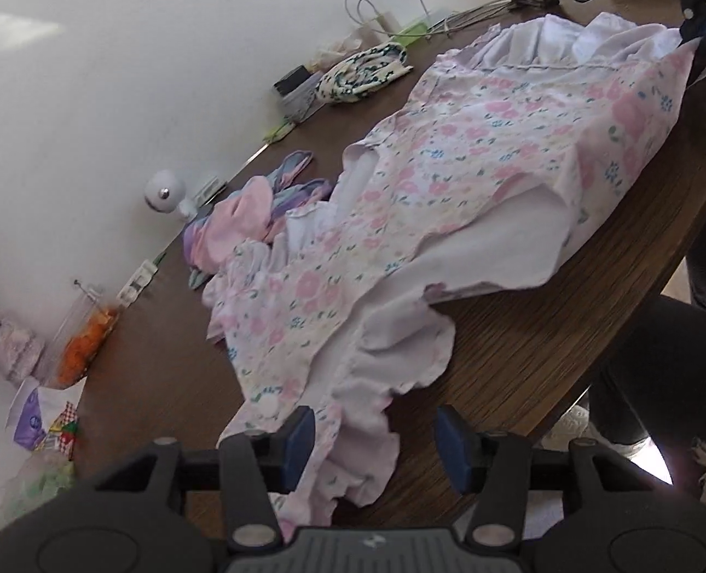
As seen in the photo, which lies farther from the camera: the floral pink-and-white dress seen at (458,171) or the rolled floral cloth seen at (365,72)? The rolled floral cloth.
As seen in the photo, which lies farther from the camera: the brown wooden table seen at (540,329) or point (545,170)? Point (545,170).
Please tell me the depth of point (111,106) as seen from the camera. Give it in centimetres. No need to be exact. 66 cm.
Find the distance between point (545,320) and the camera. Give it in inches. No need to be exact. 7 in.
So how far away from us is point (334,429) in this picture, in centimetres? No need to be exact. 17 cm.
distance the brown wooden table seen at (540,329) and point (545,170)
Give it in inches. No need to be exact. 5 in.
